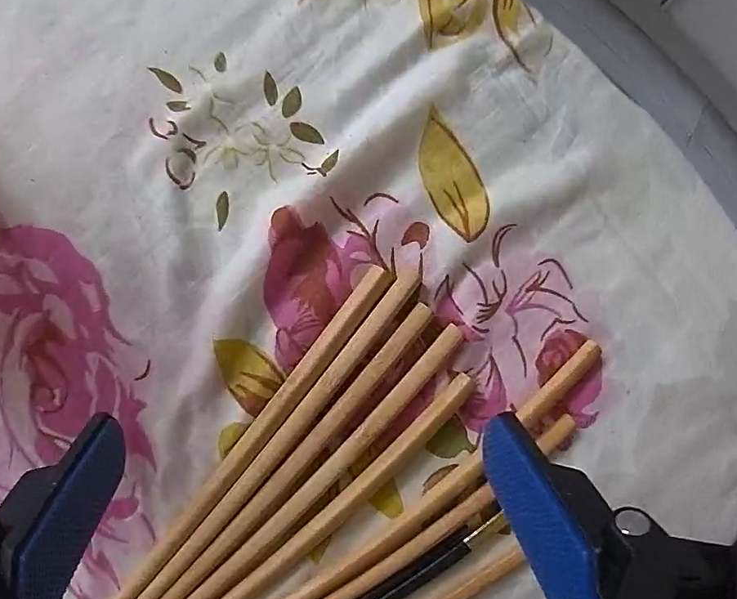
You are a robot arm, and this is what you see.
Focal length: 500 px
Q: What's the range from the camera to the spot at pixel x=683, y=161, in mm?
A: 202mm
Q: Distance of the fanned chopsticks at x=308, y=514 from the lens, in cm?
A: 17.5cm
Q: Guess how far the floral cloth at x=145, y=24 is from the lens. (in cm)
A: 17.7cm
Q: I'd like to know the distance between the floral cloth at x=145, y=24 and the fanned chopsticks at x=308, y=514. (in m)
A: 0.211m
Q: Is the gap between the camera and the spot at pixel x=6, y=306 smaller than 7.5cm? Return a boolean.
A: false
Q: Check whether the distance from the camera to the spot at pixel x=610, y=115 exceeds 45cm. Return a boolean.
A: false
